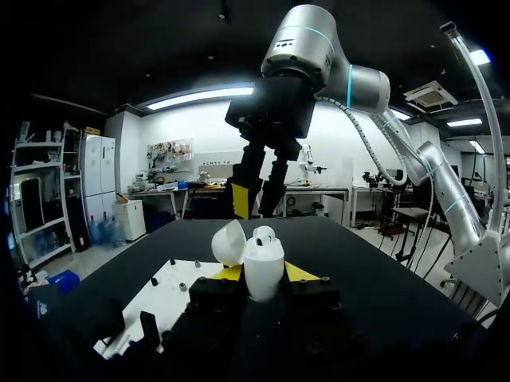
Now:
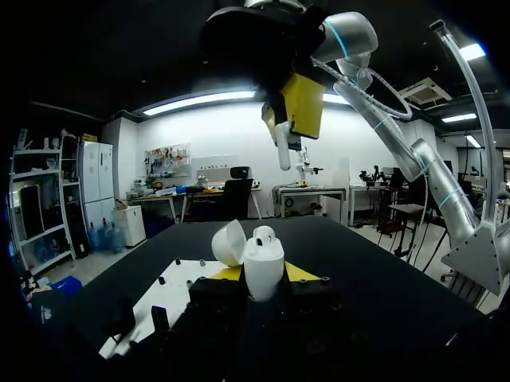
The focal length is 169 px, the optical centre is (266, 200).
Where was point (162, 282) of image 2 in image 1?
[155, 284]
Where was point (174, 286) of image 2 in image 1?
[166, 288]
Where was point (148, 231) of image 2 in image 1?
[148, 225]
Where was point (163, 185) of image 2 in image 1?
[165, 180]
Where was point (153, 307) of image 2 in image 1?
[142, 312]
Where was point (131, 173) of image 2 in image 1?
[133, 167]
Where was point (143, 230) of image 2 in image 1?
[144, 224]
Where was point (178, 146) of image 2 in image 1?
[181, 141]
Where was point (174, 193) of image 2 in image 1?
[176, 188]
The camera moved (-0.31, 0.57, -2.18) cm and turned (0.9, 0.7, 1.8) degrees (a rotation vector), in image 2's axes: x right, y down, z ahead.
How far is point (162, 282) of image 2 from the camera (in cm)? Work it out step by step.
Match in image 1: (155, 284)
Lens distortion: too large to triangulate
Depth by eye ≈ 23.3 cm
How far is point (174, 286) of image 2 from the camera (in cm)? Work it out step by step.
Match in image 1: (166, 288)
Lens distortion: too large to triangulate
Depth by eye ≈ 23.2 cm
